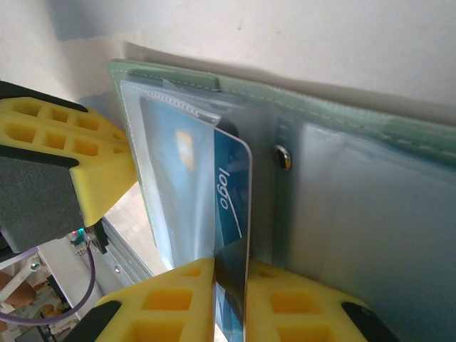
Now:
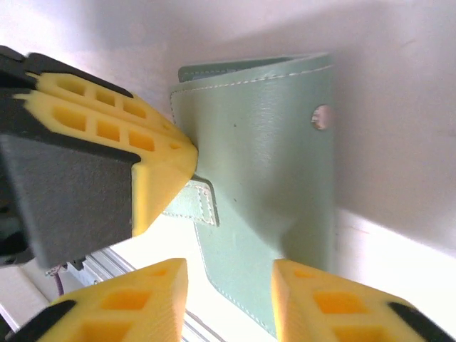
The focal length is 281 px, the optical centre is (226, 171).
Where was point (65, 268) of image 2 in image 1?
[94, 248]
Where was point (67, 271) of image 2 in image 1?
[97, 252]
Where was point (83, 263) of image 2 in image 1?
[106, 247]
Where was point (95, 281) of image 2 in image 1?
[116, 268]
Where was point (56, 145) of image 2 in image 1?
moved
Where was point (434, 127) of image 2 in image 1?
out of view
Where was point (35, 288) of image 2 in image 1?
[81, 260]
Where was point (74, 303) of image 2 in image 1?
on the gripper
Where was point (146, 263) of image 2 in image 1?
[151, 261]
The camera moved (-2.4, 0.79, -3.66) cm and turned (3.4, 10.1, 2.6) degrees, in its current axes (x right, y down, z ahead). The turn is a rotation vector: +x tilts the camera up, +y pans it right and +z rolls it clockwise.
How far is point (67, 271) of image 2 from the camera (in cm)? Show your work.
Same point in image 1: (97, 252)
Lens distortion: small
Corrected for the turn = (97, 252) rotated by (-3.4, -10.1, -2.6) degrees = (32, 288)
Disparity in x = 32 - 67 = -35 px
Pixels from centre = 32 - 226 = -194 px
Depth = (focal length × move right - pixels from centre × move ahead) / disparity = (281 × (-2.4) - (-194) × (-3.66)) / (-35) = (-674.4 - 710.04) / (-35) = -1384.44 / (-35) = 39.6 cm
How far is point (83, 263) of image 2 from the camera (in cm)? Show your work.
Same point in image 1: (106, 247)
Lens distortion: small
Corrected for the turn = (106, 247) rotated by (-3.4, -10.1, -2.6) degrees = (43, 281)
Disparity in x = 43 - 83 = -40 px
Pixels from centre = 43 - 226 = -183 px
Depth = (focal length × move right - pixels from centre × move ahead) / disparity = (281 × (-2.4) - (-183) × (-3.66)) / (-40) = (-674.4 - 669.78) / (-40) = -1344.18 / (-40) = 33.6 cm
